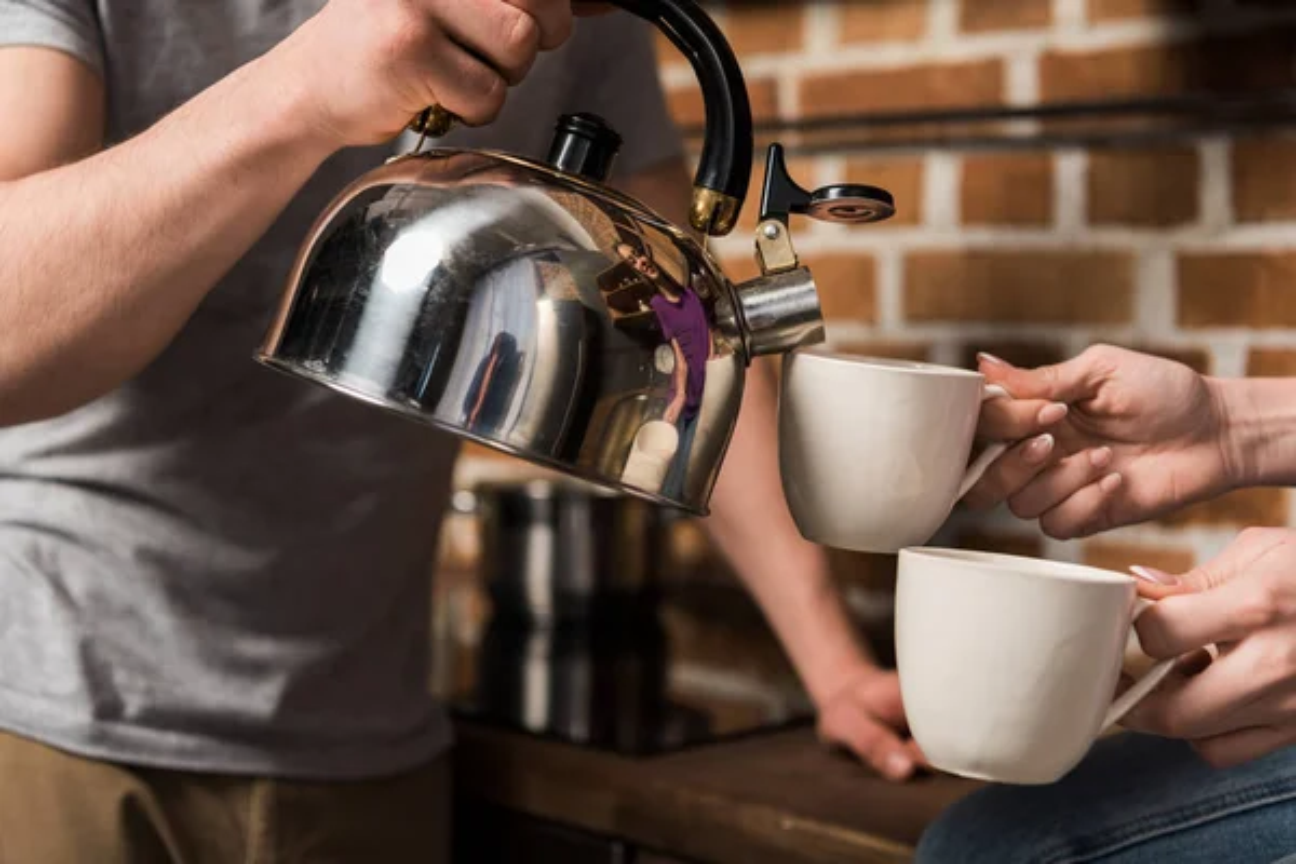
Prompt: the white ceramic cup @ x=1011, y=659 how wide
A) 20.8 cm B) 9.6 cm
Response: B

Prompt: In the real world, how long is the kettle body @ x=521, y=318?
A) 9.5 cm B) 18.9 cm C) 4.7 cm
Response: B

